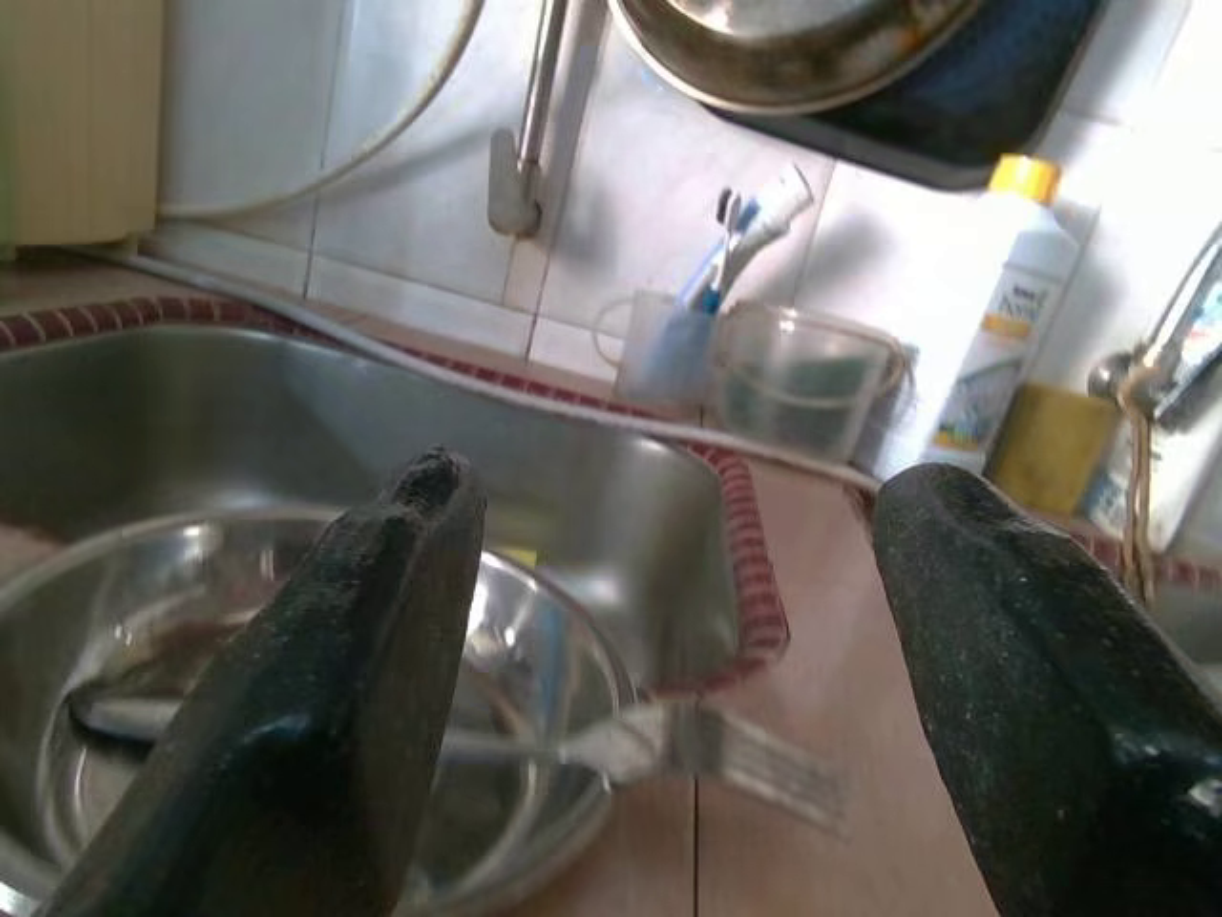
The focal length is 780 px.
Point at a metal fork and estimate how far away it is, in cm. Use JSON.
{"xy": [663, 736], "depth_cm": 18.8}
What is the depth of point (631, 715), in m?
0.19
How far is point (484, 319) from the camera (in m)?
0.62
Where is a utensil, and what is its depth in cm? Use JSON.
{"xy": [739, 56], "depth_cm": 49.8}
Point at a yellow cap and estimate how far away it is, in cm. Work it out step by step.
Position in the image: (1024, 176)
Edge pixels: (995, 170), (1056, 185)
Size in the image = sqrt((1056 - 995)^2 + (185 - 170)^2) = 63 px
True size: about 3.8 cm
Distance from the camera = focal length * true size / size in the image = 780 * 3.8 / 63 = 47.0 cm
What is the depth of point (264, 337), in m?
0.54
